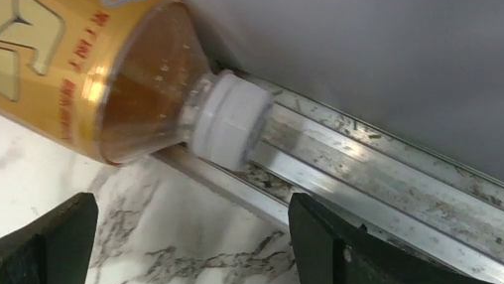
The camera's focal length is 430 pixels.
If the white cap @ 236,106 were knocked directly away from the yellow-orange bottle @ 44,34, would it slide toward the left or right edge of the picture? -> right
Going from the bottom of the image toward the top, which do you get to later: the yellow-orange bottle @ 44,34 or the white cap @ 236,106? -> the yellow-orange bottle
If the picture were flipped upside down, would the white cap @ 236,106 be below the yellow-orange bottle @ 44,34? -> no
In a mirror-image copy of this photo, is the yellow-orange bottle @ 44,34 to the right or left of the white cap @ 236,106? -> right
